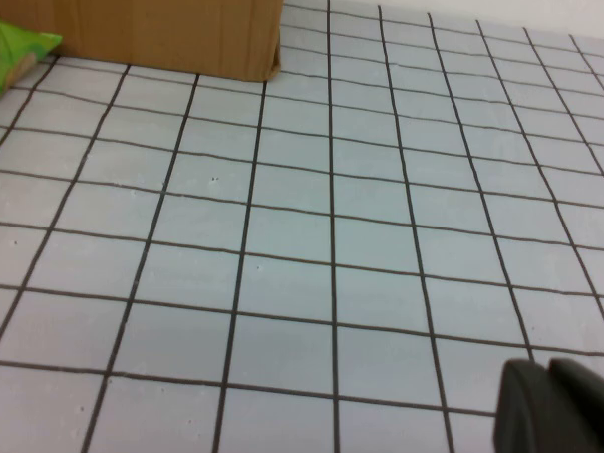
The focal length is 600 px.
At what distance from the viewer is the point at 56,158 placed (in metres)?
0.334

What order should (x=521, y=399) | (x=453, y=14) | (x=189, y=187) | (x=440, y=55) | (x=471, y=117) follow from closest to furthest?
(x=521, y=399) < (x=189, y=187) < (x=471, y=117) < (x=440, y=55) < (x=453, y=14)

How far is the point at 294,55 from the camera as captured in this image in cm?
46.2

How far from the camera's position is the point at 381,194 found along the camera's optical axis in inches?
14.00

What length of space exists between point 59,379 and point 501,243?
0.773 ft

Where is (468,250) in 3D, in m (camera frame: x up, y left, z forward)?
(-0.013, -0.091, 0.331)

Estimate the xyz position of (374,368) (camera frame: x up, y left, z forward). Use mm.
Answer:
(-62, -32, 264)

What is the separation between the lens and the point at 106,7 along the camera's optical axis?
0.383m

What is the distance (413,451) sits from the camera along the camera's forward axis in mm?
239

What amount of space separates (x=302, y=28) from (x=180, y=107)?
0.157 m

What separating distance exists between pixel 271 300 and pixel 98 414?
9.0cm

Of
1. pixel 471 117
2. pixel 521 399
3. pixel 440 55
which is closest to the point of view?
pixel 521 399

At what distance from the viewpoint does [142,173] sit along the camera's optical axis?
1.103 ft

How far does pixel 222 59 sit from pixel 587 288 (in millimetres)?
265

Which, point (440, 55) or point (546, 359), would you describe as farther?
point (440, 55)

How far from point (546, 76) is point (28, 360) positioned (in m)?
0.438

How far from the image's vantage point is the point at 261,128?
1.266 ft

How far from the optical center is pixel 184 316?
26.9 cm

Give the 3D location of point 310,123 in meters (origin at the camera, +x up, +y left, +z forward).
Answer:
(0.068, -0.006, 0.398)

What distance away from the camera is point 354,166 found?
37.2 centimetres

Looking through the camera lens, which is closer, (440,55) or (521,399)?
(521,399)

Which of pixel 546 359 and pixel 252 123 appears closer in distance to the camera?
pixel 546 359

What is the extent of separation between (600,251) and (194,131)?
0.248m
